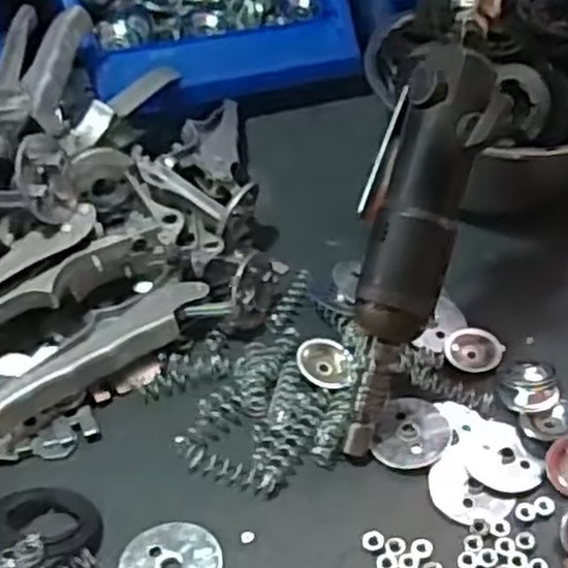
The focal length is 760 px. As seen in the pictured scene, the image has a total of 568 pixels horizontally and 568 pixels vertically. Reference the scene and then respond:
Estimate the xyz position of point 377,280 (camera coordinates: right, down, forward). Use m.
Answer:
(0.047, -0.001, 0.380)

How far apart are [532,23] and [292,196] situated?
0.193 meters

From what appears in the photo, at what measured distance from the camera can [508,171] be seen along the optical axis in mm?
511

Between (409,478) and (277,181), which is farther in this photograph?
(277,181)

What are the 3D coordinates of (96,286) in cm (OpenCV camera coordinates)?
(-10.4, 0.5, 46.9)

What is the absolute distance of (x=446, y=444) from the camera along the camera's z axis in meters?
0.396

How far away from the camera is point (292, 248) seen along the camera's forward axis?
528 millimetres

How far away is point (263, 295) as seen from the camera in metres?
0.479

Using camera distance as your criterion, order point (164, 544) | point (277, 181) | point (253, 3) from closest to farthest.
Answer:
1. point (164, 544)
2. point (277, 181)
3. point (253, 3)

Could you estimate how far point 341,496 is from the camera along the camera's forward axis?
379 mm

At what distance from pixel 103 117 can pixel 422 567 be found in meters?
0.334

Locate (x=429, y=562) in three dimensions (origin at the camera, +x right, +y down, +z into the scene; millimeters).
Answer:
(69, 134, 346)

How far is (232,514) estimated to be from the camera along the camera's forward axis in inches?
14.79

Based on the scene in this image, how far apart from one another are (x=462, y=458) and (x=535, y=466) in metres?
0.040

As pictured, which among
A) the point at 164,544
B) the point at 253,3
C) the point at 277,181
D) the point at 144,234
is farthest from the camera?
the point at 253,3

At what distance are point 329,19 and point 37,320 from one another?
1.054 feet

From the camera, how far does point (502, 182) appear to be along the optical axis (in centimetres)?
51.2

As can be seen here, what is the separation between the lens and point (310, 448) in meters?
0.398

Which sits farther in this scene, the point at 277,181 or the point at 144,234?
the point at 277,181

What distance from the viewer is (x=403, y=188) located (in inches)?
15.24

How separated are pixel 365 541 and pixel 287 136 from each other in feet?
1.229

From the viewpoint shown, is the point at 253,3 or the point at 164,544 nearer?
the point at 164,544

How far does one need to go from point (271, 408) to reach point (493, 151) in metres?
0.219
